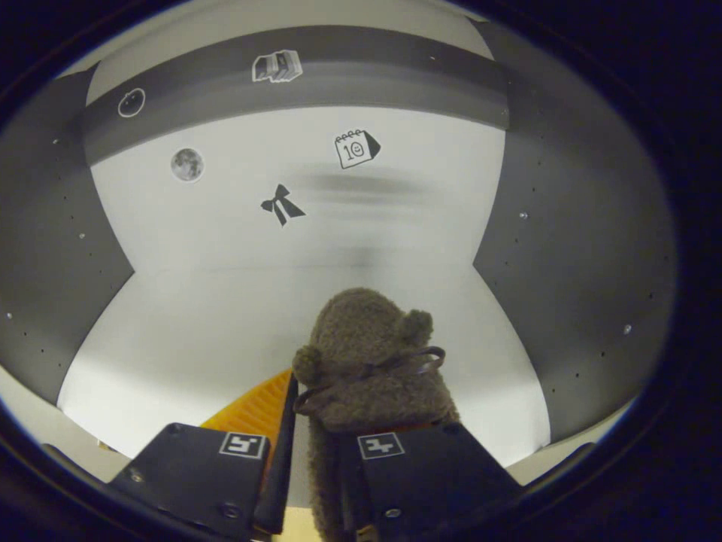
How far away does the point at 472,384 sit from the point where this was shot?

6.9 in

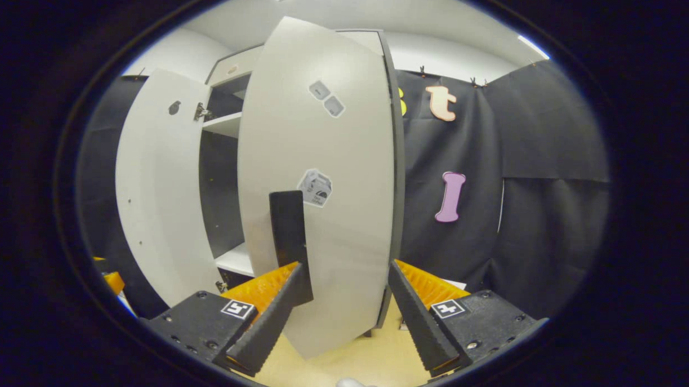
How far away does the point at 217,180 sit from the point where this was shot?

17.4 in

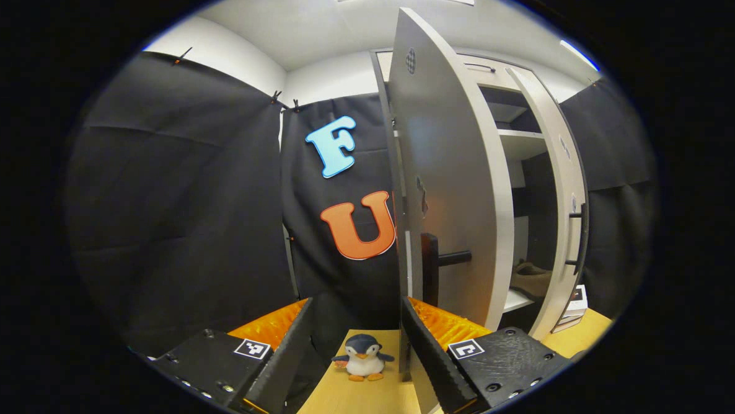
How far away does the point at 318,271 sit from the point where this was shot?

39.8 in

